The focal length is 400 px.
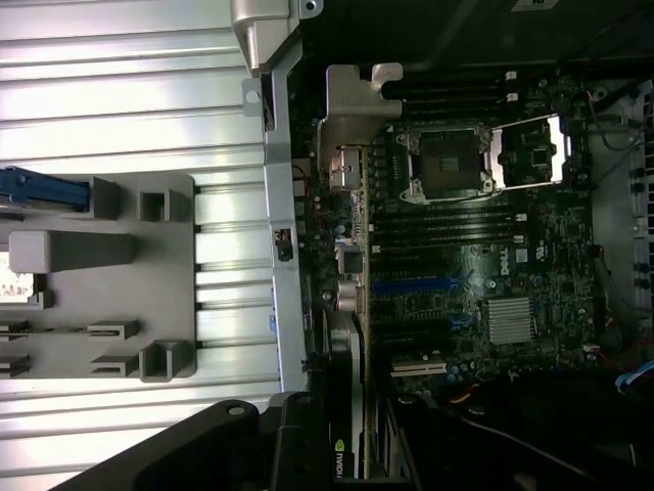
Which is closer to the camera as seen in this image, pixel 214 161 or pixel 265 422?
pixel 265 422

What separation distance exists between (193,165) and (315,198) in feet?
0.435

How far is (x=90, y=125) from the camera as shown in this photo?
406 mm

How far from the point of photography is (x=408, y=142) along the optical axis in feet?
1.276

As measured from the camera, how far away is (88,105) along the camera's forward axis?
0.405m

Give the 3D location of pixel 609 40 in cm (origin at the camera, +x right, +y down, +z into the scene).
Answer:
(24.6, -18.2, 34.5)

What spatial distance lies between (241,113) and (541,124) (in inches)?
11.75

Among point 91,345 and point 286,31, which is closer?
point 286,31

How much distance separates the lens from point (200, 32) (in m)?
0.402

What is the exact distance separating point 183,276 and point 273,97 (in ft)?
0.734

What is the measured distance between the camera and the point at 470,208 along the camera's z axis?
1.295ft

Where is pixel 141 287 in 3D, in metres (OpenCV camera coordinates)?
(-0.187, 0.038, 0.407)

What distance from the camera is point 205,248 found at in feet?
1.347

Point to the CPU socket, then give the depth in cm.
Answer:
[450, 163], 39.2 cm

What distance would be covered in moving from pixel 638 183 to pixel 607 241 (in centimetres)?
6.7

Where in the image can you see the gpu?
(349, 306)

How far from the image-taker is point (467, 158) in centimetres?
39.2

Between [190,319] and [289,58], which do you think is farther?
[190,319]

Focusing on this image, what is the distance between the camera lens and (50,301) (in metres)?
0.403
